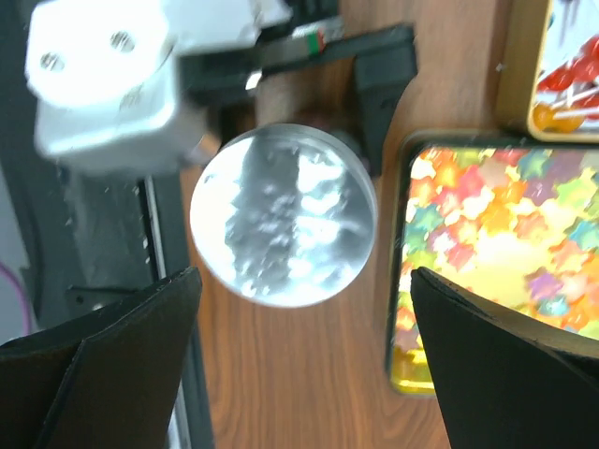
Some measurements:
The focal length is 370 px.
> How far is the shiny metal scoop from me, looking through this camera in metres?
It's about 0.163 metres away.
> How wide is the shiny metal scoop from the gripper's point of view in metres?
That'd be about 0.084 metres.
